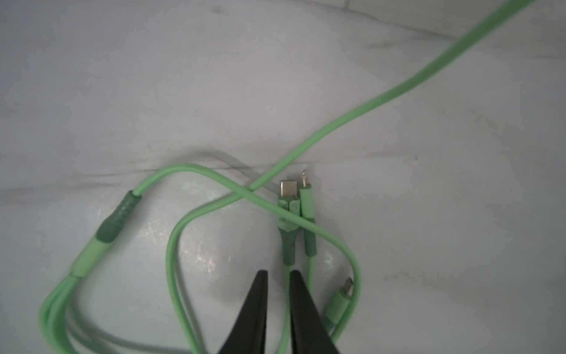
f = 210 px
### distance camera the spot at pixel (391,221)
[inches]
~4 in.

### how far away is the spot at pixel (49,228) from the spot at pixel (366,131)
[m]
~0.16 m.

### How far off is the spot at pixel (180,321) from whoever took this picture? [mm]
~105 mm.

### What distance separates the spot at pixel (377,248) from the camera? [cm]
~11 cm.

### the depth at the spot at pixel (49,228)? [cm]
~10 cm.

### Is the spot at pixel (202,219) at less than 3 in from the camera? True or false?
False.

